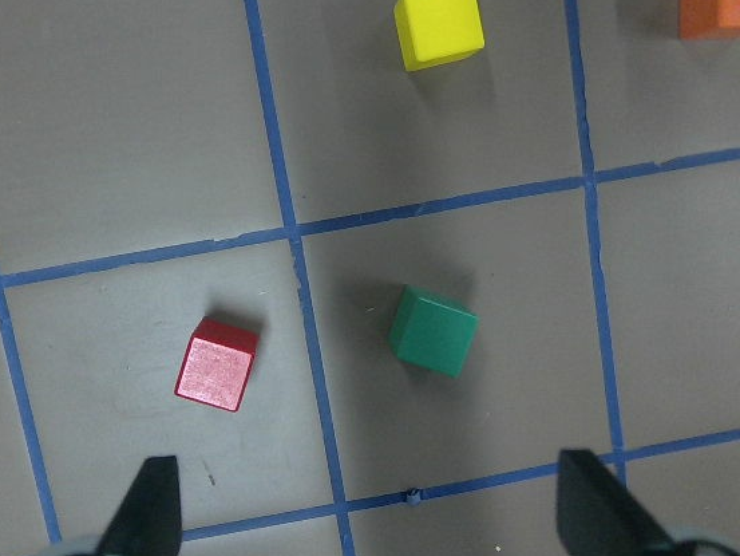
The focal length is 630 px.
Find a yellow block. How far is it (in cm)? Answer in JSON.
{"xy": [438, 19], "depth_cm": 42.3}
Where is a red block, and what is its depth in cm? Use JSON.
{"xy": [221, 349], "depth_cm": 45.4}
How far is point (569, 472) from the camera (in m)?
0.132
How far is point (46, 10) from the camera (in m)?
0.458
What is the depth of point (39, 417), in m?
0.507
